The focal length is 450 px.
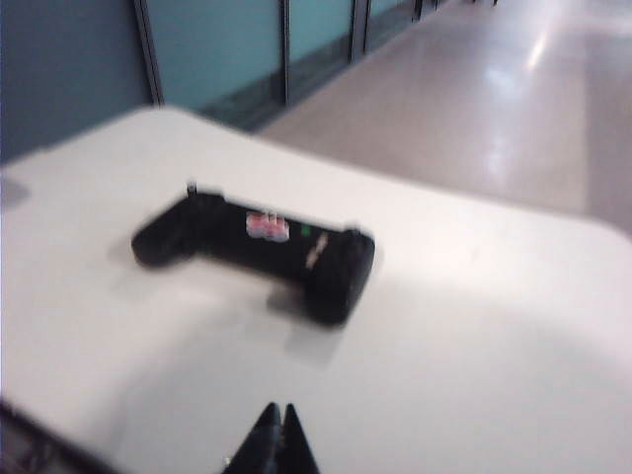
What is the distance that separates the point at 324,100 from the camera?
2.80 metres

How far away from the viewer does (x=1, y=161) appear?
1.22 meters

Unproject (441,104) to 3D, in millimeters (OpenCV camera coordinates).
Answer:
(751, -822, 2816)

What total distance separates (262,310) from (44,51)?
1.23m

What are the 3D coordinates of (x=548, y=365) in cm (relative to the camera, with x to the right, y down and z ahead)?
(18.3, 10.5, 36.5)

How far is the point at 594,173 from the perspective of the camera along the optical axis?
216.9cm

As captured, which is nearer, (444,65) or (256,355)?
(256,355)

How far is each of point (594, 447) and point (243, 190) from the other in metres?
0.43

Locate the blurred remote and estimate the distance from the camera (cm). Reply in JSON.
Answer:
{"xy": [262, 251], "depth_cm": 42.3}

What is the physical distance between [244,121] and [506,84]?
76.71 inches

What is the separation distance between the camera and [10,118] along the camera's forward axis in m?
1.21

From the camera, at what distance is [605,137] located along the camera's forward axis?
8.229ft

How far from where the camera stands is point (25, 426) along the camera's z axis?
0.32 meters

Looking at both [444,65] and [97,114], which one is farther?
[444,65]

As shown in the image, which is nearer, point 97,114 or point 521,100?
point 97,114

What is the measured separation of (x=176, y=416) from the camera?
319mm

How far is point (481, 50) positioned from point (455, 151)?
6.483 ft

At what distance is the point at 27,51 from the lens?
1.19m
